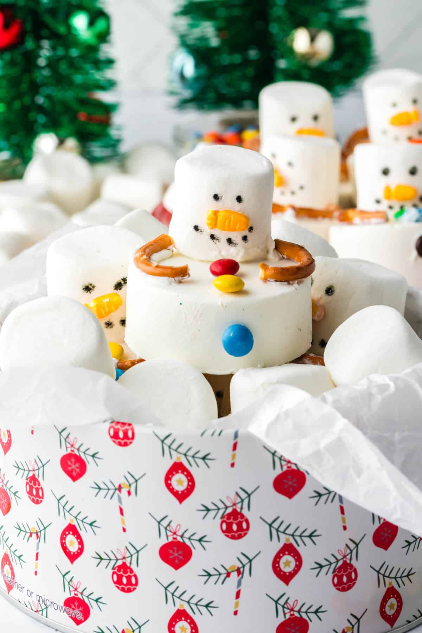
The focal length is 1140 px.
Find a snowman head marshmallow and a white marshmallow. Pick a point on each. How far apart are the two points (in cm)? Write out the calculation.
Snowman head marshmallow: pixel (223, 204), depth: about 28.6 cm
White marshmallow: pixel (94, 272), depth: about 31.2 cm
Difference in the image plane: about 3.9 cm
Depth difference = 31.2 - 28.6 = 2.6 cm
Distance = sqrt(difference in the image plane^2 + depth difference^2) = sqrt(3.9^2 + 2.6^2) = 4.7 cm
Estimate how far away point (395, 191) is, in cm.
42.4
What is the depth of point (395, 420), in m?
0.258
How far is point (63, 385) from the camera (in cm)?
25.2
